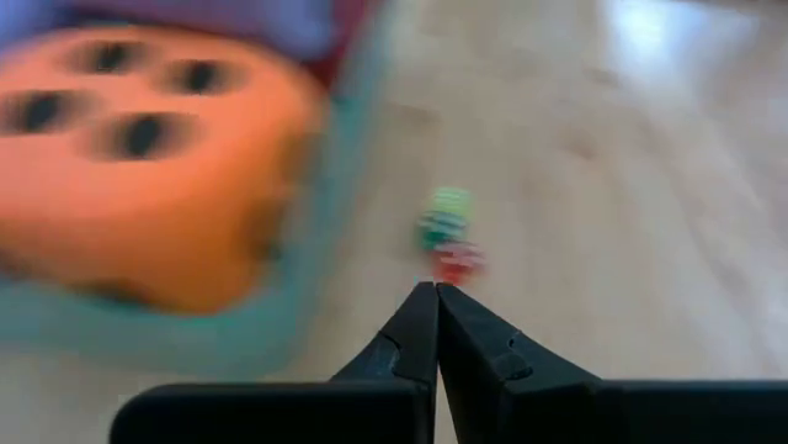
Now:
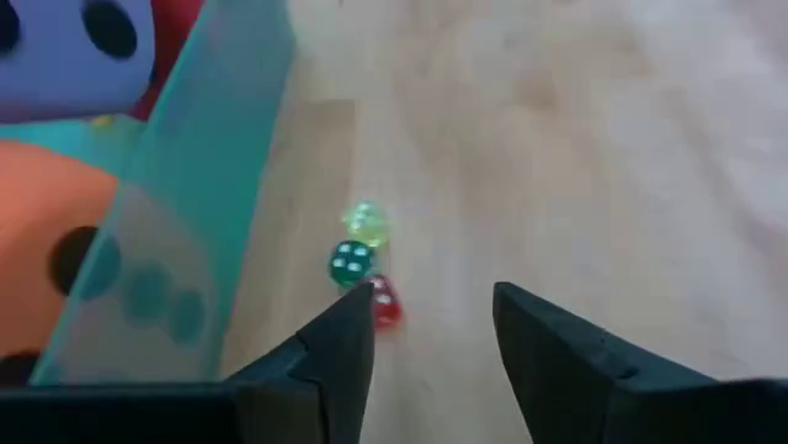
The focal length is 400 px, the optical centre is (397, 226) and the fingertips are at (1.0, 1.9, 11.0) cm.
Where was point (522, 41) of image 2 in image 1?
[569, 103]
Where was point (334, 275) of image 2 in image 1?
[425, 238]
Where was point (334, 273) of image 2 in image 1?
[426, 235]
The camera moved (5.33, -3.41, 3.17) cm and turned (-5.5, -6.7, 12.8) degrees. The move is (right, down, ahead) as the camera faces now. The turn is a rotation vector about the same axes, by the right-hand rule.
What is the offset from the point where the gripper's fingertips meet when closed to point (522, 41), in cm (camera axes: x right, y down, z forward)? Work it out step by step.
Same point in image 1: (569, 103)
Lens distortion: small
Corrected for the turn = (569, 103) rotated by (5.5, 6.7, -12.8) degrees = (596, 7)
Shift in x = 596 - 522 = 74 px
Pixels from centre = 596 - 397 = 199 px
Depth = (focal length × move right - pixels from centre × move ahead) / shift = (400 × 5.33 - 199 × 3.17) / 74 = (2132 - 630.83) / 74 = 1501.17 / 74 = 20.3 cm
Right of the camera = (x - centre x) × depth / focal length = (522 - 397) × 20.3 / 400 = 6.3 cm
Down from the camera = (y - centre y) × depth / focal length = (41 - 226) × 20.3 / 400 = -9.4 cm
From the fingertips = (right, down, depth) - fingertips = (6.3, -9.4, 20.3) - (1.0, 1.9, 11.0) = (5.3, -11.3, 9.3) cm
Between the fingers? no
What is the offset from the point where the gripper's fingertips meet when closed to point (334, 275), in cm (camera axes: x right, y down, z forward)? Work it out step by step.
Same point in image 1: (425, 238)
Lens distortion: small
Corrected for the turn = (425, 238) rotated by (5.5, 6.7, -12.8) degrees = (470, 188)
Shift in x = 470 - 334 = 136 px
Pixels from centre = 470 - 397 = 73 px
Depth = (focal length × move right - pixels from centre × move ahead) / shift = (400 × 5.33 - 73 × 3.17) / 136 = (2132 - 231.41) / 136 = 1900.59 / 136 = 14.0 cm
Right of the camera = (x - centre x) × depth / focal length = (334 - 397) × 14.0 / 400 = -2.2 cm
Down from the camera = (y - centre y) × depth / focal length = (275 - 226) × 14.0 / 400 = 1.7 cm
From the fingertips = (right, down, depth) - fingertips = (-2.2, 1.7, 14.0) - (1.0, 1.9, 11.0) = (-3.2, -0.2, 3.0) cm
Between the fingers? no
